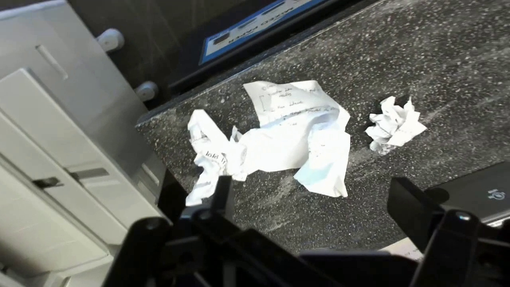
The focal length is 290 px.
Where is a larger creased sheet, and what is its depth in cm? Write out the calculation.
Position in the image: (279, 147)
Edges: (244, 134), (349, 139)
Size in the image = sqrt((349 - 244)^2 + (139 - 134)^2) = 105 px
Real size: about 13.5 cm
Depth = focal length * real size / size in the image = 290 * 13.5 / 105 = 37.3 cm
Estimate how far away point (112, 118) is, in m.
0.94
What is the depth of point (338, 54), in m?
0.38
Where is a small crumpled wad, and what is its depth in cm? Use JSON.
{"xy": [395, 127], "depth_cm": 42.9}
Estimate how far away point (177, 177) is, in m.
0.46
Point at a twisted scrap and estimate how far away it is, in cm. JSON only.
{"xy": [213, 153], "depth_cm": 37.4}
